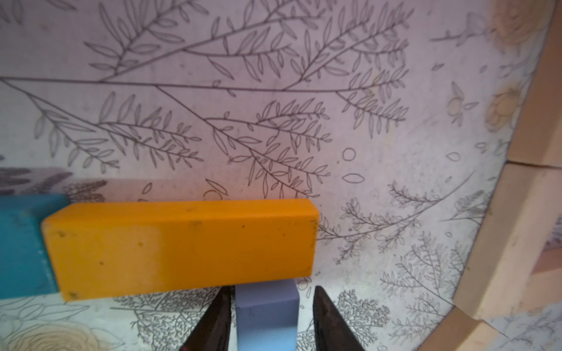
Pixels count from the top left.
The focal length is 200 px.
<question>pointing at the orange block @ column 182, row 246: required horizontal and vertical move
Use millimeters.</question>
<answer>32 mm to the left / 39 mm up</answer>
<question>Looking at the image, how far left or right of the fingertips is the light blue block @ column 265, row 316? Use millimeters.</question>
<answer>3 mm to the left</answer>
